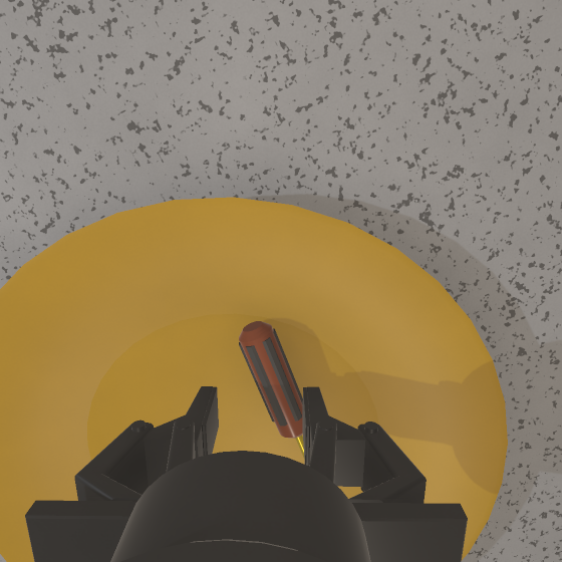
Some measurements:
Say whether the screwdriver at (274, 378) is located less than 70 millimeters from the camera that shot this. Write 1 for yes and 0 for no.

0

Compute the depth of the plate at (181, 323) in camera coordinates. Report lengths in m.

Approx. 0.187 meters

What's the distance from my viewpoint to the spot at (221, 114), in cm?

Approx. 16.4 centimeters

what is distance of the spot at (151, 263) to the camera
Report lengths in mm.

Approx. 168 millimeters

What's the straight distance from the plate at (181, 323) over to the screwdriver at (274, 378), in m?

Approx. 0.047 meters

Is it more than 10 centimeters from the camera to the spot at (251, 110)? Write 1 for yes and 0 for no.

1

